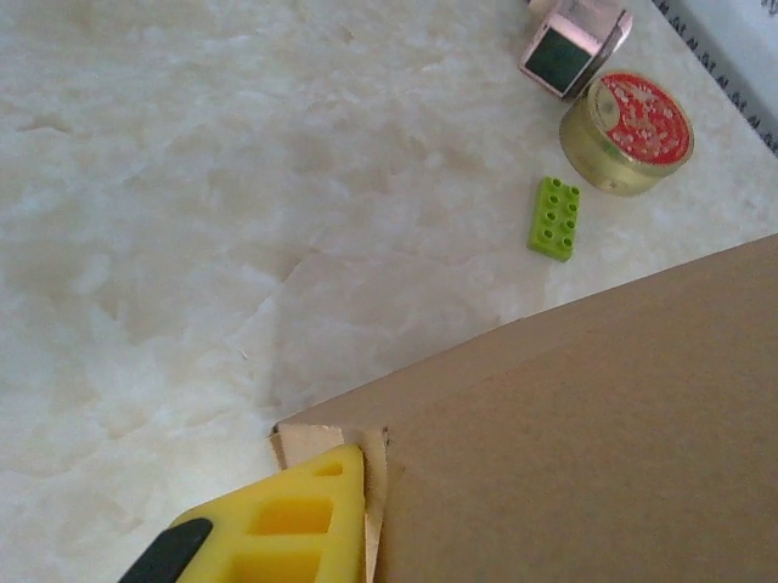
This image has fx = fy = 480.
1. teleop check: sideways distance from claw to the round tin located at (625, 134)? Answer in a sentence.
My estimate is 18.5 cm right.
2. teleop check: sideways distance from claw to the small lime green brick located at (552, 233)? Answer in a sentence.
My estimate is 12.1 cm right.
3. Give the along-axis distance from the fingertip plane to the round tin located at (625, 134). Tell me briefly.
31.5 cm.
